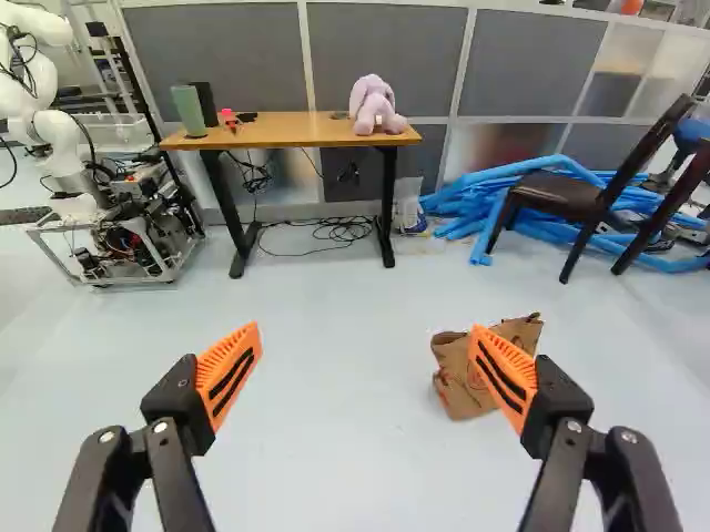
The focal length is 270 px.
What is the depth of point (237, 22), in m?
1.195
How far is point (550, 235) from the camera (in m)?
1.773
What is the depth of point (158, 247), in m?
1.227
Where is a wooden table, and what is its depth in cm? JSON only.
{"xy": [291, 133], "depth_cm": 116.3}
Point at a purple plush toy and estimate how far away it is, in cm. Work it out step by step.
Position in the image: (376, 105)
Endpoints: (363, 77), (381, 129)
Size in the image = sqrt((381 - 363)**2 + (129 - 77)**2) = 55 px
True size ~ 23.6 cm
Distance from the camera = focal length * true size / size in the image = 270 * 23.6 / 55 = 115.9 cm
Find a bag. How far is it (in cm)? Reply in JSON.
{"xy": [460, 388], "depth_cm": 87.7}
